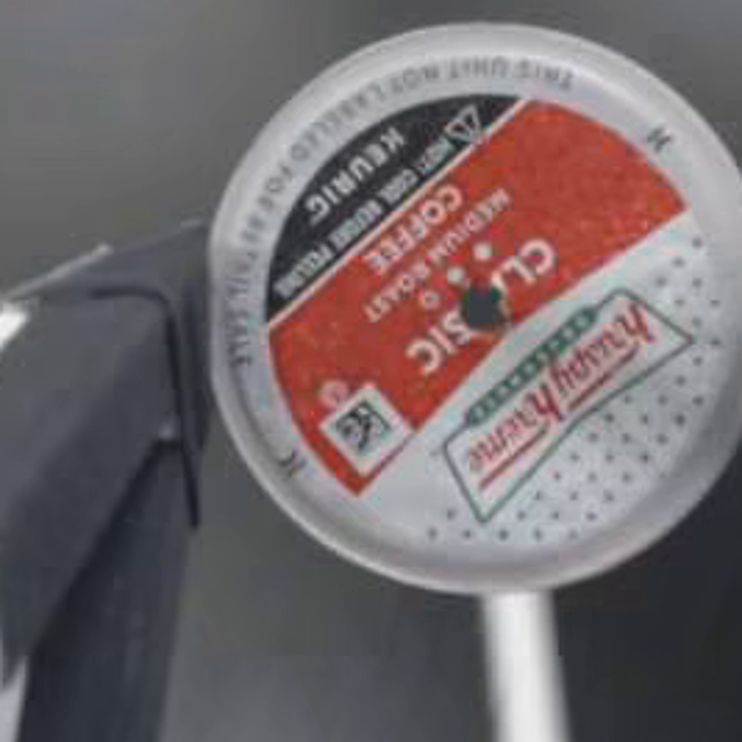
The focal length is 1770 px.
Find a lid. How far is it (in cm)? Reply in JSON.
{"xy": [490, 243], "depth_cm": 12.2}
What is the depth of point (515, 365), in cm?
12.1
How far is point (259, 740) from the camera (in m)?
0.37
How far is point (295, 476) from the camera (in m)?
0.12
